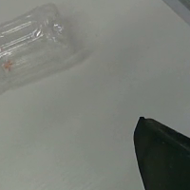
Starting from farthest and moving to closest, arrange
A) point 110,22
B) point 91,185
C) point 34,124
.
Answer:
point 110,22 → point 34,124 → point 91,185

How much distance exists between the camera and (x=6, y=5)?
0.456 m

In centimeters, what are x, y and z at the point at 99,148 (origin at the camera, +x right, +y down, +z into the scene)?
(0.3, 5.4, 38.8)

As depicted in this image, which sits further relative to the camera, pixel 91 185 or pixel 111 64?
pixel 111 64

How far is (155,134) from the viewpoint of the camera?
5.25 inches

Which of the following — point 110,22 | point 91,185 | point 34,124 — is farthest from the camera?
point 110,22

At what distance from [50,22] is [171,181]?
0.349m

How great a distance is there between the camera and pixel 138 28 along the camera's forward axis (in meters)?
0.427

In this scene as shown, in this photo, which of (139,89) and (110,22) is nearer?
(139,89)

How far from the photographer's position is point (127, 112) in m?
0.398

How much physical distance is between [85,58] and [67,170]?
0.407 ft

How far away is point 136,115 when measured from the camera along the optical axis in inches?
15.61

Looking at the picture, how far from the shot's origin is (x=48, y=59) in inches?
16.75

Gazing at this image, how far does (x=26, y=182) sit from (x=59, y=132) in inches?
2.44

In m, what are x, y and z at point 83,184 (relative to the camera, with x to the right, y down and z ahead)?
(-0.013, 0.088, 0.378)

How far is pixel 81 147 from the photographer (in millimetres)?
390

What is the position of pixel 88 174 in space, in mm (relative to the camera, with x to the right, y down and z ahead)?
(-7, 78, 381)

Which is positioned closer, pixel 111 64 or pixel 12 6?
pixel 111 64

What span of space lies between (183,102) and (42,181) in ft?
0.532

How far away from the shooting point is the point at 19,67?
426mm

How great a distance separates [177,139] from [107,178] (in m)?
0.266

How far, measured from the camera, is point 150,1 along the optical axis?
436 millimetres

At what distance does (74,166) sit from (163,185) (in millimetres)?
267
